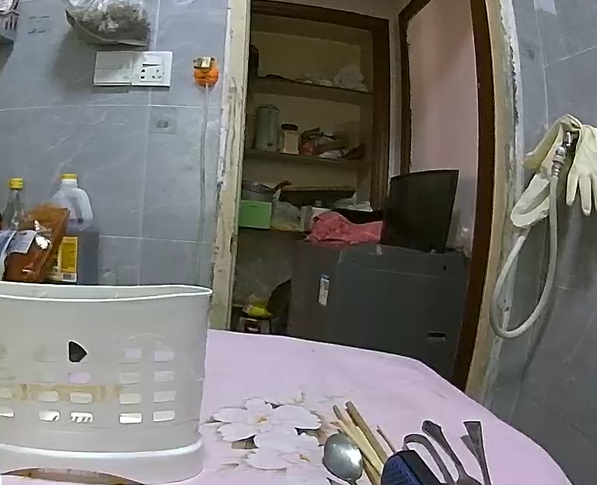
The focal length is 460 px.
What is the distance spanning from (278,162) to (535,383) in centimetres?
163.8

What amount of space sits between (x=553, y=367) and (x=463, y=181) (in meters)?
0.797

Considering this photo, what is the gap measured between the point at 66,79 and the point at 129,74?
148 mm

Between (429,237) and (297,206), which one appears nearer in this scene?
(429,237)

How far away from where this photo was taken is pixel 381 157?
91.00 inches

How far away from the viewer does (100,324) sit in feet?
0.832

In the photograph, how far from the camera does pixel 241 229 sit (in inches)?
87.30

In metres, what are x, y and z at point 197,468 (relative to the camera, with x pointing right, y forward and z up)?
(-0.067, 0.290, -0.158)

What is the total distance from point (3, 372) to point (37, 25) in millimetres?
986

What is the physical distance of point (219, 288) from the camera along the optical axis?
1009mm

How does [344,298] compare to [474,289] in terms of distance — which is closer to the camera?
[474,289]

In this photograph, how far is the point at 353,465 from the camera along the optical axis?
12.71 inches

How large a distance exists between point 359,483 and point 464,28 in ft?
5.730

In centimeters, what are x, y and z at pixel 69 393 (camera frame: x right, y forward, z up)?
(-14.1, 24.8, -9.2)

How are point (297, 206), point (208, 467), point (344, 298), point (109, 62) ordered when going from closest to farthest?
point (208, 467) → point (109, 62) → point (344, 298) → point (297, 206)

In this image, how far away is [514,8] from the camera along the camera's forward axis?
3.632 feet

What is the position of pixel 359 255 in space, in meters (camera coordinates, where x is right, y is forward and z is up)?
(0.195, 1.453, -0.036)

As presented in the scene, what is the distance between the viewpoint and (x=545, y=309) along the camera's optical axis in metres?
1.080

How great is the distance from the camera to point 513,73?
1.115 meters

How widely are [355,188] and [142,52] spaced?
5.263ft

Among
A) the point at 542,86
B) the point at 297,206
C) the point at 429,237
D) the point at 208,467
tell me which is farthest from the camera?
the point at 297,206

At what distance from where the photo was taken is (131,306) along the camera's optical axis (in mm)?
262

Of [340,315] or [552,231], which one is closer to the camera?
[552,231]
